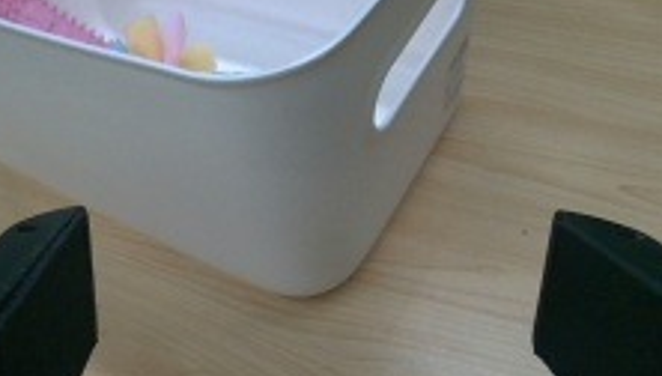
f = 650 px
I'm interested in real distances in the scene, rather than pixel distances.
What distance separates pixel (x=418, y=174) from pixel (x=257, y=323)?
Roughly 11.3 centimetres in a straight line.
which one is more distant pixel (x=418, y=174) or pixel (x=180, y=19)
Probably pixel (x=180, y=19).
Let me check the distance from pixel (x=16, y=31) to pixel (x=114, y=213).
approx 12.8 centimetres
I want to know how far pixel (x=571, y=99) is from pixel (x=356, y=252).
About 15.6 centimetres, straight-line.
